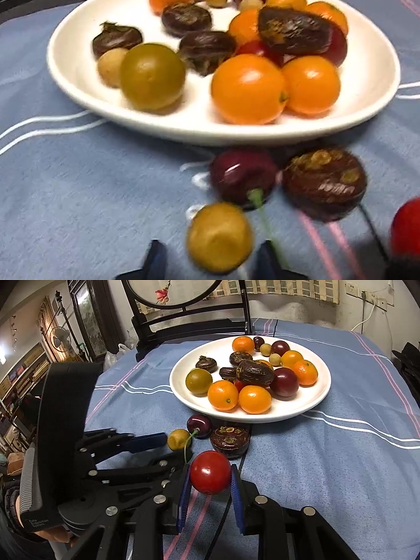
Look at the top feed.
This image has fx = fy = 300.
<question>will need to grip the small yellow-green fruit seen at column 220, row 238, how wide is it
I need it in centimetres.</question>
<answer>roughly 2.8 cm</answer>
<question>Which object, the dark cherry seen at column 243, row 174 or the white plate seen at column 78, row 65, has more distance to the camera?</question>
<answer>the white plate</answer>
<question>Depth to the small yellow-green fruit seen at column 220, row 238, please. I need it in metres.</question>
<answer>roughly 0.109 m</answer>
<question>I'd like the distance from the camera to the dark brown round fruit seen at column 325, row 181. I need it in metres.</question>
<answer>roughly 0.124 m</answer>
